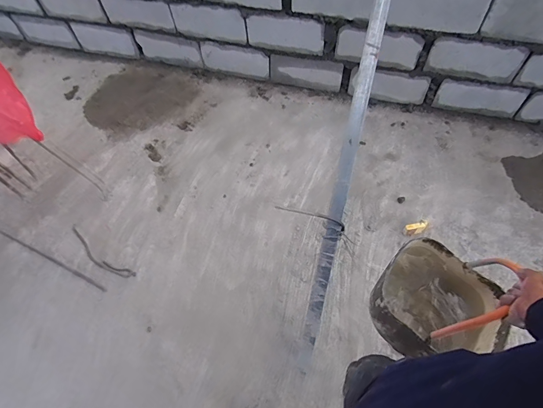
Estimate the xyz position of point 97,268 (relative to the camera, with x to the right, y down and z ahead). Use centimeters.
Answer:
(-72.4, 26.9, 140.4)

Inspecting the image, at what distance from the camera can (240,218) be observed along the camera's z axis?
1.515 metres

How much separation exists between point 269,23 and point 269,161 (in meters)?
0.647

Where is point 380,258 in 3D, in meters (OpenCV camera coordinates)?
(0.450, 0.225, 1.400)

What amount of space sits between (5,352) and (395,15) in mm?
2022

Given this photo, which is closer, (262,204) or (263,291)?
(263,291)

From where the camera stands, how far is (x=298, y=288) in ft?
4.448

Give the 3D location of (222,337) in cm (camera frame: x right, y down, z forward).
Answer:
(-18.6, 50.5, 128.1)

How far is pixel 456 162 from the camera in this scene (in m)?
1.618

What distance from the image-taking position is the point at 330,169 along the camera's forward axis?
5.261 ft

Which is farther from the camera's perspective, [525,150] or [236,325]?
[525,150]

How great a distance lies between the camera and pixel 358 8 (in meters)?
1.443

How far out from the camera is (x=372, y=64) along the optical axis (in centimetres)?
104.0

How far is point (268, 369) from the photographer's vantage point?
122.4 centimetres

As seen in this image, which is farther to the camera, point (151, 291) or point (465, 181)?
point (465, 181)

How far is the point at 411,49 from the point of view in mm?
1533

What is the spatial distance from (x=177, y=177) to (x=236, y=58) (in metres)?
0.722

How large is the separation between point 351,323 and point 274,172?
0.752 metres

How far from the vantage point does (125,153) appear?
1.678 meters

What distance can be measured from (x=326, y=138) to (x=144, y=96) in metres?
1.029

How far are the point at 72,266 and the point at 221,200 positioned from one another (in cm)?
67.7
